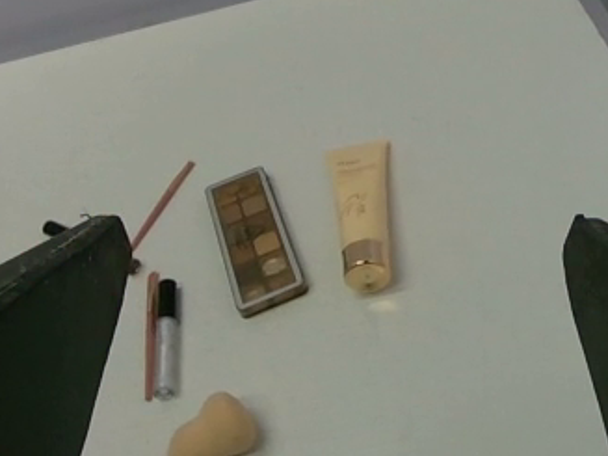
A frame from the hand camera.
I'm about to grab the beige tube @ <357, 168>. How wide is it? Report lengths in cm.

3.5 centimeters

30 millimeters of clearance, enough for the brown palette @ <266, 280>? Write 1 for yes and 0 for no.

0

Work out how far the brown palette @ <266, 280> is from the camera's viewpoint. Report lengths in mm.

530 millimeters

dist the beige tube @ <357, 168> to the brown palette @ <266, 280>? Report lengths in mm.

113 millimeters

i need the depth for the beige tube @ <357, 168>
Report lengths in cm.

57.6 centimeters

